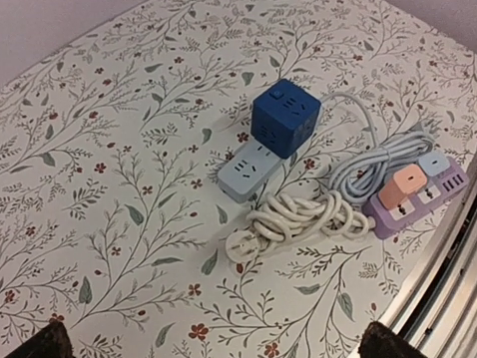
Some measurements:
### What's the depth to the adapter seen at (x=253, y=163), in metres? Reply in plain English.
Along the camera's viewing axis, the adapter seen at (x=253, y=163) is 0.402 m out.

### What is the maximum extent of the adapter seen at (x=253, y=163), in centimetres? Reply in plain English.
The longest visible dimension of the adapter seen at (x=253, y=163) is 7.3 cm.

